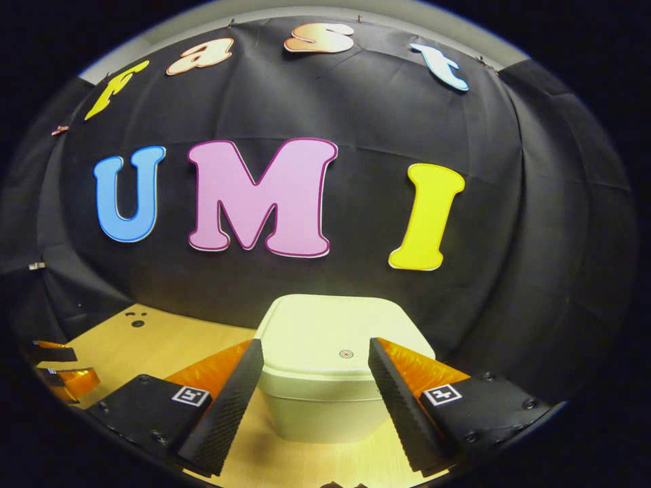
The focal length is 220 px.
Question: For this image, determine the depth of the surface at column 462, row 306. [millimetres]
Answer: Looks like 574 mm.

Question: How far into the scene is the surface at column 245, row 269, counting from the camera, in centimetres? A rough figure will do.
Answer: It's roughly 52 cm from the lens.

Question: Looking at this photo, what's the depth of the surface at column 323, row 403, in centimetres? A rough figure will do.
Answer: It's about 17 cm away.

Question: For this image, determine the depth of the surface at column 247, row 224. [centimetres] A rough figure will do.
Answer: Its depth is about 48 cm.

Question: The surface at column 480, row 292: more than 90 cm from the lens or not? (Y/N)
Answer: N

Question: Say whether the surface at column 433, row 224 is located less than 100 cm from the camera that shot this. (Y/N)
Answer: Y

